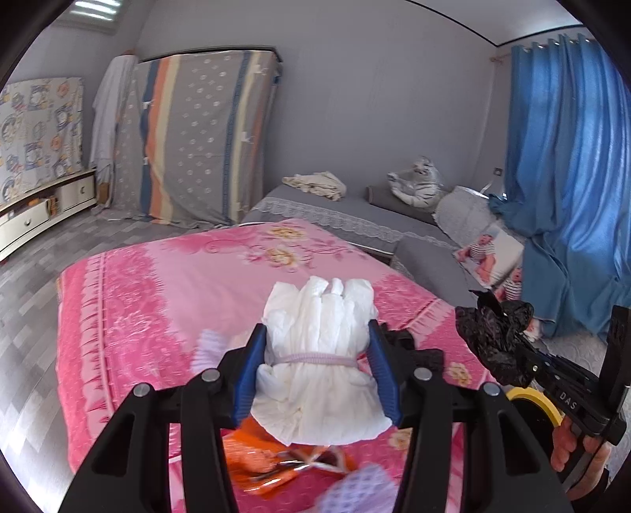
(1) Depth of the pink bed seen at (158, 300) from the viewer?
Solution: Approx. 340 mm.
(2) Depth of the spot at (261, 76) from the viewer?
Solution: Approx. 1418 mm.
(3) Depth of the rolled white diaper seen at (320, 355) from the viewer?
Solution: Approx. 98 mm.
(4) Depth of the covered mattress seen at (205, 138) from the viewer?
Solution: Approx. 1648 mm.
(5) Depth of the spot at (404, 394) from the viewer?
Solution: Approx. 69 mm.
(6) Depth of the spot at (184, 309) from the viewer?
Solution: Approx. 341 mm.
